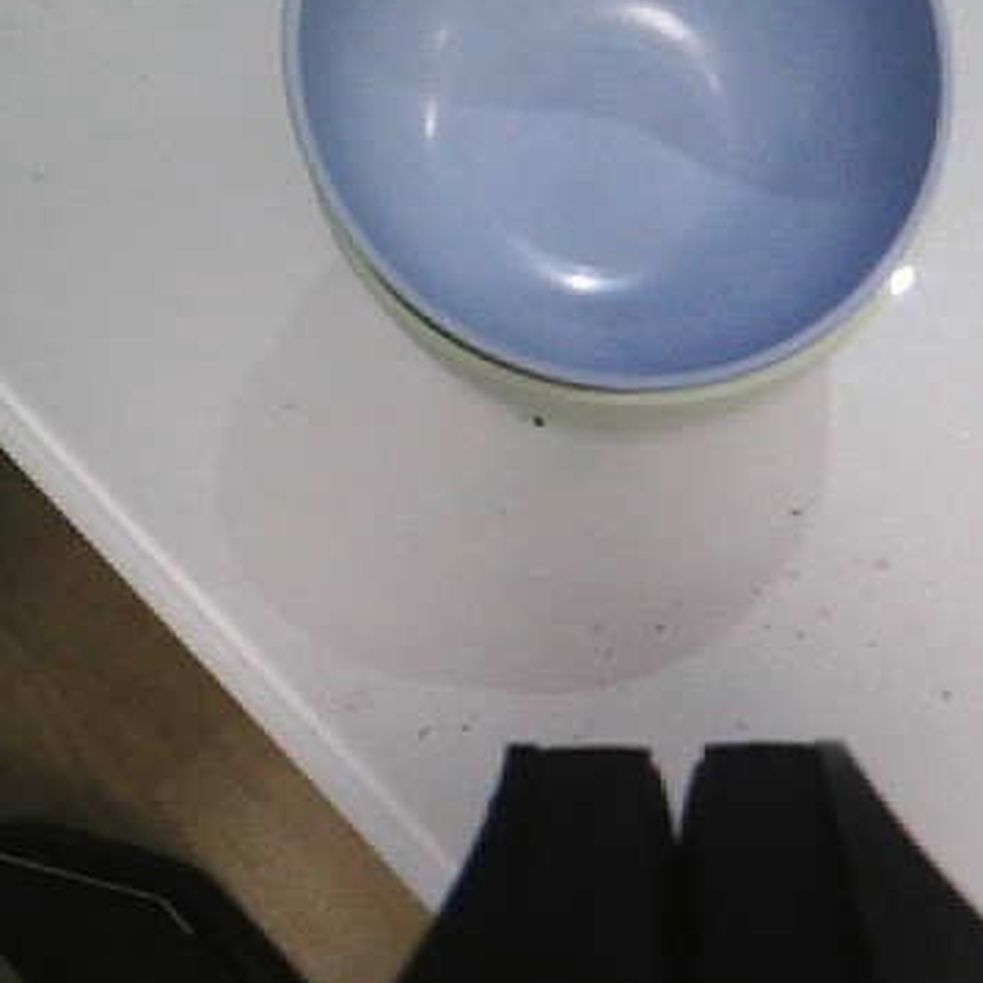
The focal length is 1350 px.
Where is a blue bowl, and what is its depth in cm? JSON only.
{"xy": [620, 100], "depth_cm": 33.1}
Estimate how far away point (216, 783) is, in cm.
97.7
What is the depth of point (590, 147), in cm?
32.8
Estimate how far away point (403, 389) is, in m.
0.326
